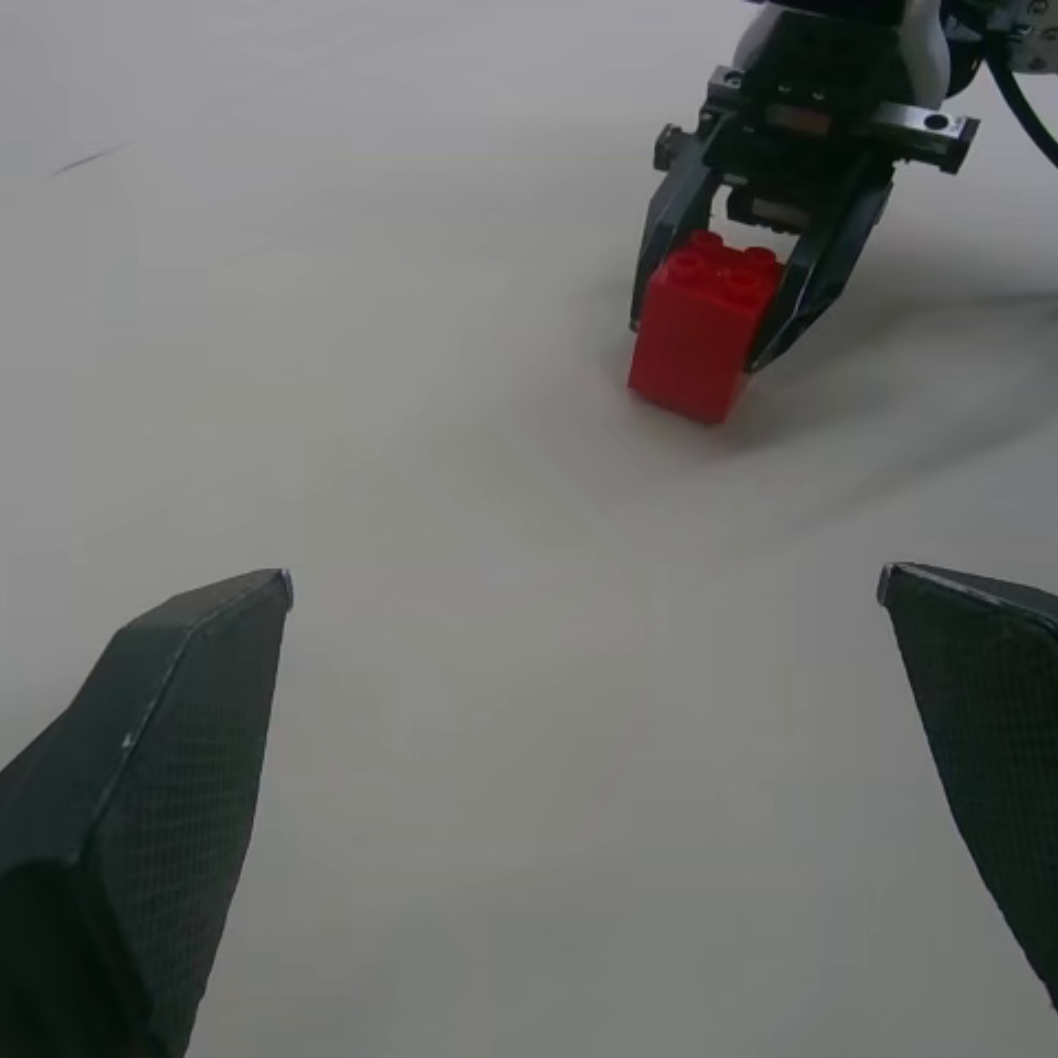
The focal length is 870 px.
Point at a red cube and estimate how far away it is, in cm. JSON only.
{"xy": [704, 331], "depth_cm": 23.6}
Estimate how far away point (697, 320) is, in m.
0.23
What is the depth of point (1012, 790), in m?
0.08
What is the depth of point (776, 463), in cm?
24.8
